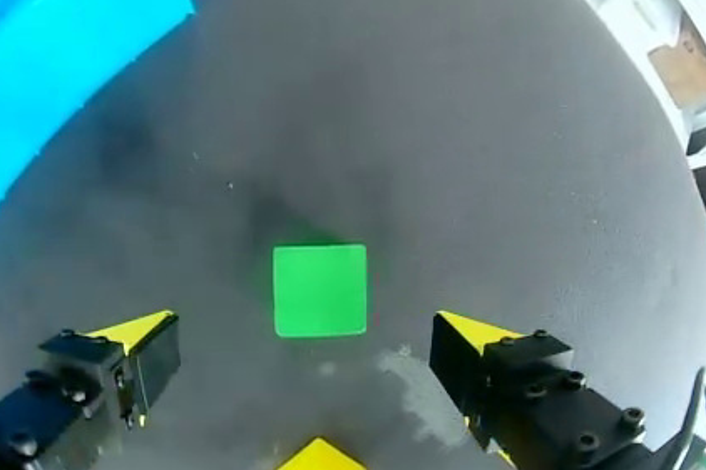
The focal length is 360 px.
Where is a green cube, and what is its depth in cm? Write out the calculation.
Pixel: (320, 290)
Edge pixels: (273, 291), (367, 291)
Apparent size = 367 - 273 = 94 px
True size: about 2.9 cm
Distance = focal length * true size / apparent size = 360 * 2.9 / 94 = 11.1 cm
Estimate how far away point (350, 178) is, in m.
0.140
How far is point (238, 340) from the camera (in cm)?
13.0
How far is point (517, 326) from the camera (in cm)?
13.4
